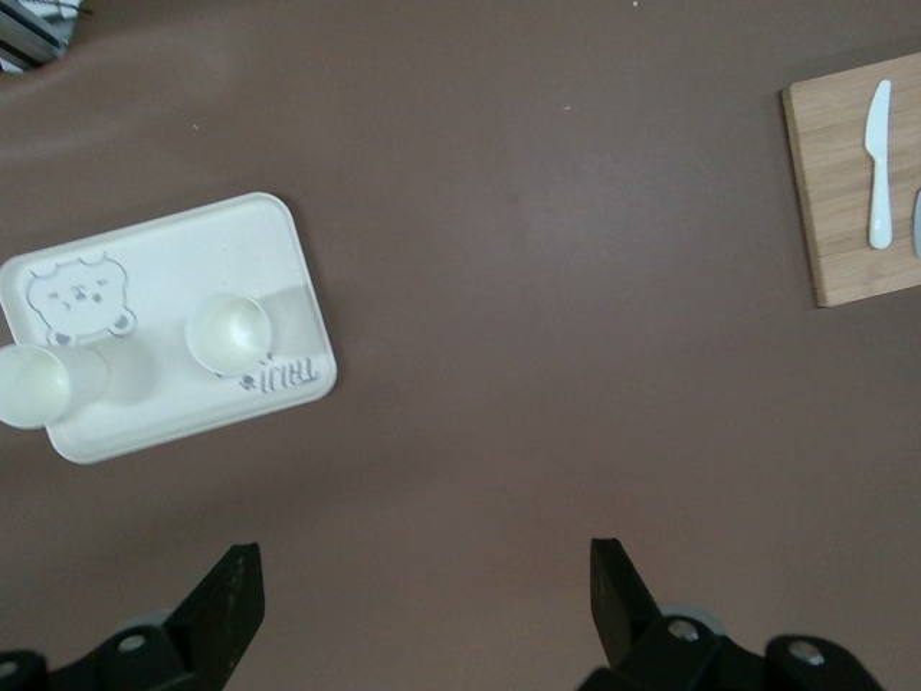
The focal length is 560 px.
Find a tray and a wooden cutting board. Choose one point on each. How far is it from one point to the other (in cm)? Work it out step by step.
Tray: pixel (174, 418), depth ≈ 58.9 cm
Wooden cutting board: pixel (842, 216), depth ≈ 58.9 cm
Offset across the image ≈ 74.4 cm
Depth offset = 58.9 − 58.9 = 0.0 cm
Distance = √(offset across the image² + depth offset²) = √(74.4² + 0.0²) = 74.4 cm
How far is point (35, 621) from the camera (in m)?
0.604
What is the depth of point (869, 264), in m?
0.595
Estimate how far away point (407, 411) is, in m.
0.602
